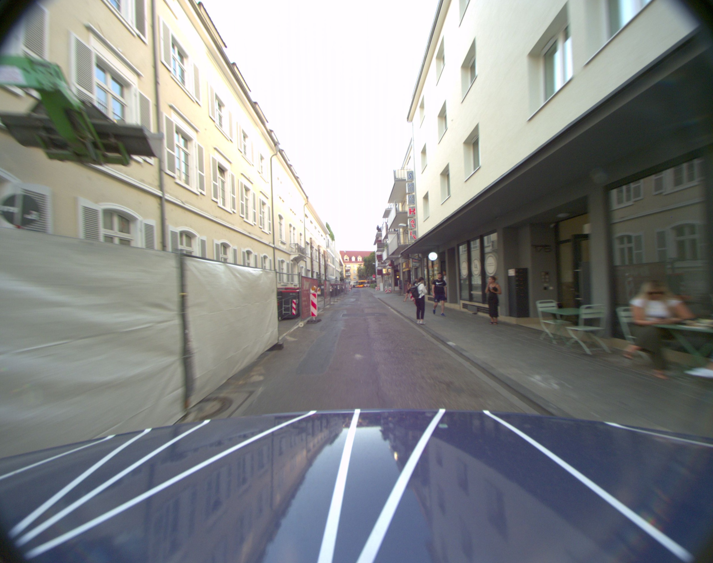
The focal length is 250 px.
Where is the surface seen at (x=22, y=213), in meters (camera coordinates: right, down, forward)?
(-6.10, -1.28, 4.56)

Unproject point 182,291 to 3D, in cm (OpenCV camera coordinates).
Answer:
(-198, 8, 283)

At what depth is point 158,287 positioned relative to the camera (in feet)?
8.15

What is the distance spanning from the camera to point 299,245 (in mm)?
26049

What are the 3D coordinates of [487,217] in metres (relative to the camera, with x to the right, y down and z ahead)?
(3.99, -2.06, 7.72)

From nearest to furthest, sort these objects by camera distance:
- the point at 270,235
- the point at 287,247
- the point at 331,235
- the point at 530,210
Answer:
1. the point at 530,210
2. the point at 270,235
3. the point at 287,247
4. the point at 331,235

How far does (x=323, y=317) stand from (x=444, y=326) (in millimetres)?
6597

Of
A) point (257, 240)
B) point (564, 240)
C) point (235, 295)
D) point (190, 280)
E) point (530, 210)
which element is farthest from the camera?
point (257, 240)

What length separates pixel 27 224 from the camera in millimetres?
4582

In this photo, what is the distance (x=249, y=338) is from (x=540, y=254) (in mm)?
8274

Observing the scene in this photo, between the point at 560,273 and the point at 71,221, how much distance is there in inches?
515

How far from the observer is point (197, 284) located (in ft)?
10.1

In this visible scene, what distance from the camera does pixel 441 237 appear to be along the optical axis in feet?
36.7

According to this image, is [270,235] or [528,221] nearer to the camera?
[528,221]

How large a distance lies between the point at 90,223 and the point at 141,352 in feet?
22.3

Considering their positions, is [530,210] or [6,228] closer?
[6,228]

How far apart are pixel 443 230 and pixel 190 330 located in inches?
349

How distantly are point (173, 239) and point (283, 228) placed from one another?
14.7 meters

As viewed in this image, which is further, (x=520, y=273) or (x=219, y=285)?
(x=520, y=273)

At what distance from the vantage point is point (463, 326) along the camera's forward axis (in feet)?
28.3

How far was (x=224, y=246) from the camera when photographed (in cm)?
1312

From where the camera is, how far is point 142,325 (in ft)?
7.54

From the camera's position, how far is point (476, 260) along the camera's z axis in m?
11.9
